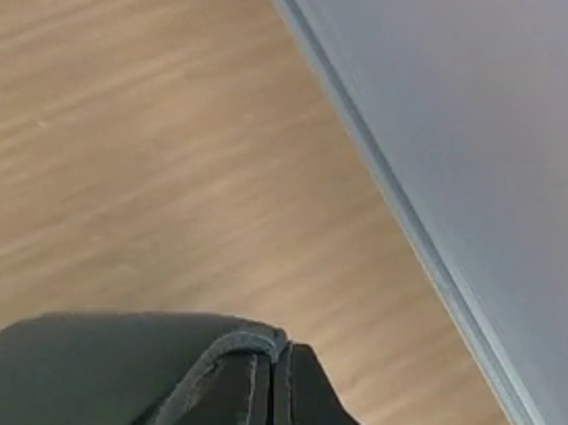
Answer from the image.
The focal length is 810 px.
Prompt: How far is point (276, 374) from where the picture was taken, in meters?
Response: 0.122 m or so.

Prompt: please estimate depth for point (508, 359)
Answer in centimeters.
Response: The camera is 55.2 cm from point (508, 359).

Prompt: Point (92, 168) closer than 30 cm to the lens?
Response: no

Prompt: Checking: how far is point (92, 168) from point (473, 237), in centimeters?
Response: Close to 25.7 cm.

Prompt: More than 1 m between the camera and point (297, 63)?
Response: no

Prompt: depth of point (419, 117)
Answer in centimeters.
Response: Approximately 55.1 cm.

